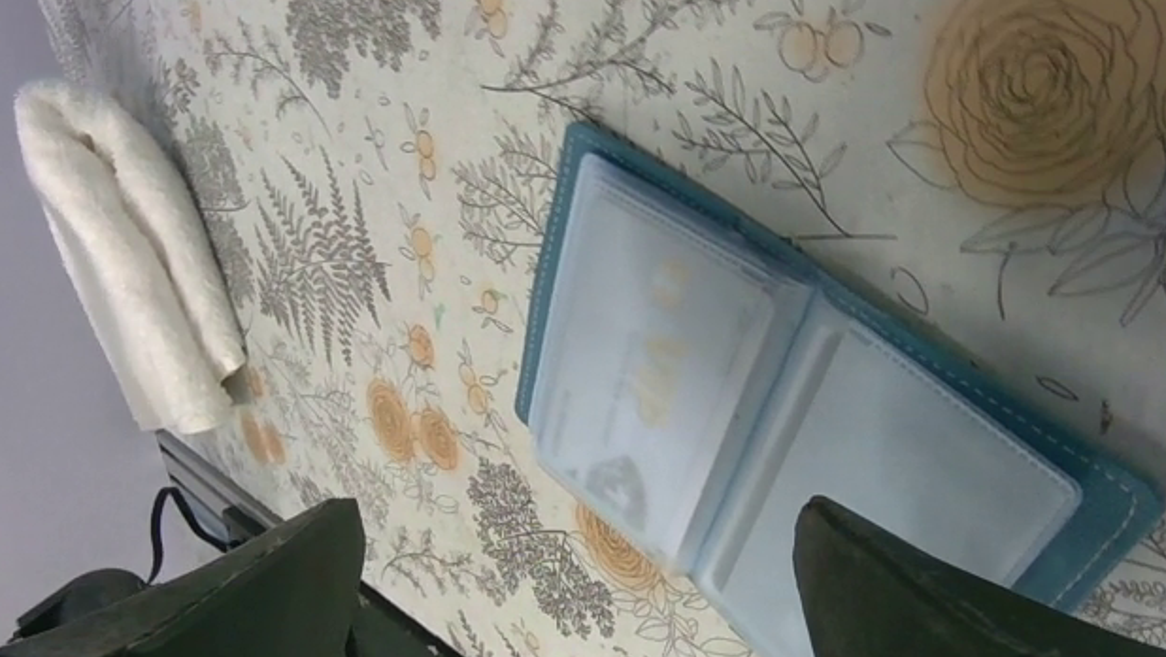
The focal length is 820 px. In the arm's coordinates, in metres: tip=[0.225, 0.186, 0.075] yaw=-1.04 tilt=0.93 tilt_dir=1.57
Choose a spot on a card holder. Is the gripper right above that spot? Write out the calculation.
Card holder: at (791, 403)
Where the gripper would land: (781, 412)
Gap right in the image ≈ 0.002 m
Gap up in the image ≈ 0.003 m
Image right, in the arm's axes = (cos(yaw), sin(yaw)) = (cos(-1.04), sin(-1.04)) = (0.506, -0.862)
Image up, in the arm's axes = (-sin(yaw), cos(yaw)) = (0.862, 0.506)
Move = gap right × image right + gap up × image up = 0.002 × (0.506, -0.862) + 0.003 × (0.862, 0.506) = (0.004, 0.000) m
Target = tip + move = (0.225, 0.186) + (0.004, 0.000) = (0.229, 0.186) m
Length of the move = √(0.004² + 0.000²) = 0.004 m
Lined up (within 0.02 m)? 0.004 < 0.02, so yes
